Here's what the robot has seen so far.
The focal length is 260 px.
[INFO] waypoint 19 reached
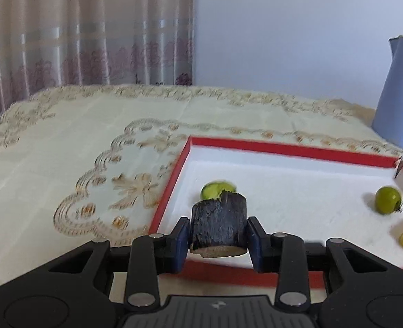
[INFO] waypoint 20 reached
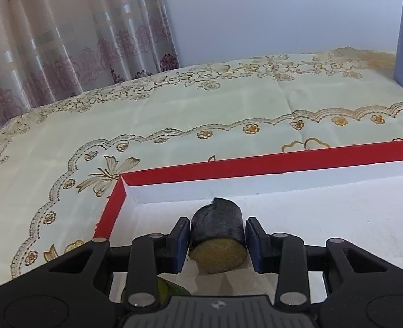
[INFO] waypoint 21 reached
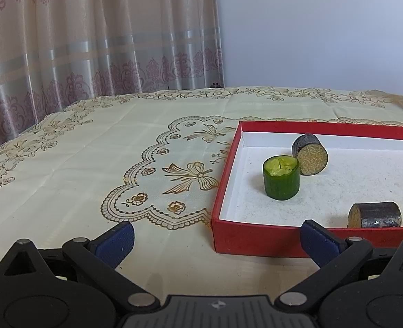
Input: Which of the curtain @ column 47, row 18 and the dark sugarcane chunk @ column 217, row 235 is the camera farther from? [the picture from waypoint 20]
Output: curtain
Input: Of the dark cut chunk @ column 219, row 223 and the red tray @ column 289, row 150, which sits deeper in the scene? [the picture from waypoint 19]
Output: red tray
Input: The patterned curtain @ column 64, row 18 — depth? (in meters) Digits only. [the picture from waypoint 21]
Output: 0.691
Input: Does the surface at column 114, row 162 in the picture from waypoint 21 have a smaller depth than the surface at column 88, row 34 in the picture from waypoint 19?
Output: yes
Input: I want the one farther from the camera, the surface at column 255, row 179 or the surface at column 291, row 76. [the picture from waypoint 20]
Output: surface at column 291, row 76
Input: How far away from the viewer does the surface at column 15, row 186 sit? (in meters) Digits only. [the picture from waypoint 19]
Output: 0.279
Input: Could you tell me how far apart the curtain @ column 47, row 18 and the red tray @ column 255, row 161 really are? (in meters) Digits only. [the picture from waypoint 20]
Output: 0.860
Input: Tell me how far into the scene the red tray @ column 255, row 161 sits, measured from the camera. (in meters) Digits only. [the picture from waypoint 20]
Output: 0.191
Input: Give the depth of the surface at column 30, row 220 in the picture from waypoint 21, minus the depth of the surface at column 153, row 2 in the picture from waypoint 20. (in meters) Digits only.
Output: -0.781
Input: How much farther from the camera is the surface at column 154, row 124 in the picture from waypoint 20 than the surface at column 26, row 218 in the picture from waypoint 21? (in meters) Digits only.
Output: 0.105
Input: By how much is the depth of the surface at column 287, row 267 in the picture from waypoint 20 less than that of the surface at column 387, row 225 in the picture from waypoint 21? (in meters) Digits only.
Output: 0.067
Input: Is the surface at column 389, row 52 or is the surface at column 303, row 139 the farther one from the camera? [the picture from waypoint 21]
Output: surface at column 389, row 52
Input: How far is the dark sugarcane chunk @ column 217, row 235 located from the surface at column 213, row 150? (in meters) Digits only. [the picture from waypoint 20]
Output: 0.145
